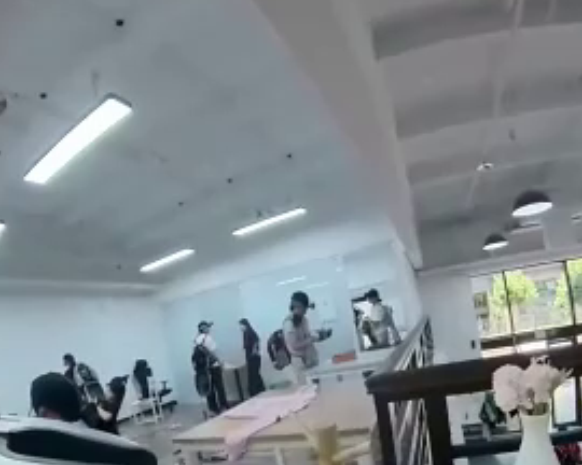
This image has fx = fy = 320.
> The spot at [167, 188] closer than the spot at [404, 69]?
no
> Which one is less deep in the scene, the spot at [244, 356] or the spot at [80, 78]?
The spot at [80, 78] is closest.
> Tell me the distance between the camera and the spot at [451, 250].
About 6.40 m.
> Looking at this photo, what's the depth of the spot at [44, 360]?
It's 4.46 m away.
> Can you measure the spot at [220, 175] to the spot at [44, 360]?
Close to 4.17 m.
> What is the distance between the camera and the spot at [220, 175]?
It's roughly 5.04 m from the lens.
